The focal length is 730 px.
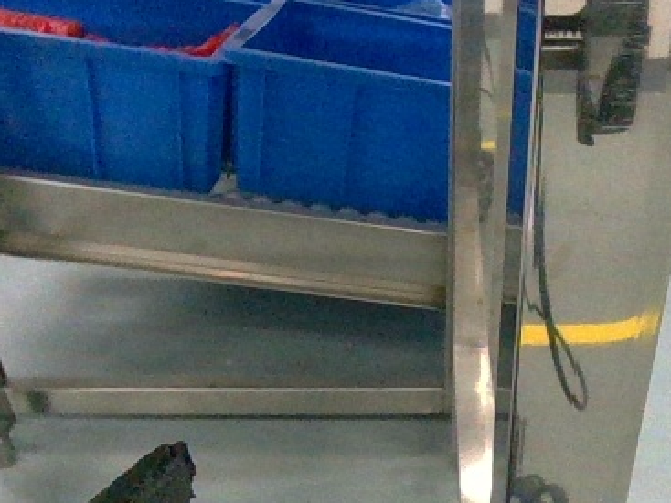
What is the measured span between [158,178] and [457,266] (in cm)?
39.5

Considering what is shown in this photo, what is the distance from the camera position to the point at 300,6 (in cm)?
110.5

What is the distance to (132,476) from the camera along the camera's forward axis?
3.65 inches

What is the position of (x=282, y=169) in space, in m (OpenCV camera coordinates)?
(-0.060, -0.097, 0.886)

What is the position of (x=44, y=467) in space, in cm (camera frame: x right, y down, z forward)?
(-35.6, 26.8, 92.2)

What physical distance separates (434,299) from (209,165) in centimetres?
31.2

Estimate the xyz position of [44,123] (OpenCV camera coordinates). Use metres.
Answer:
(-0.330, -0.145, 0.882)

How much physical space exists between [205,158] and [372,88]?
0.214 m

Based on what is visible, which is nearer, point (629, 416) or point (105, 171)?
point (629, 416)

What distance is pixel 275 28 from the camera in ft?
3.293

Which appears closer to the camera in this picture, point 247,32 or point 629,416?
point 629,416

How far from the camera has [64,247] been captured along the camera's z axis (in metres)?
0.903

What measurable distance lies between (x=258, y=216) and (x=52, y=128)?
26.0cm

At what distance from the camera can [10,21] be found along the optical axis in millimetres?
1092

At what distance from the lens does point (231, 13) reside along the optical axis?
3.643ft

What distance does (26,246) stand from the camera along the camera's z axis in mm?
909

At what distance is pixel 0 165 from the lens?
0.917m

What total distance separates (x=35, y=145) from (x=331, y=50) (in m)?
0.454

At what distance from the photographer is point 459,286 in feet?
2.374

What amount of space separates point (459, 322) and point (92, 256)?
1.492 feet
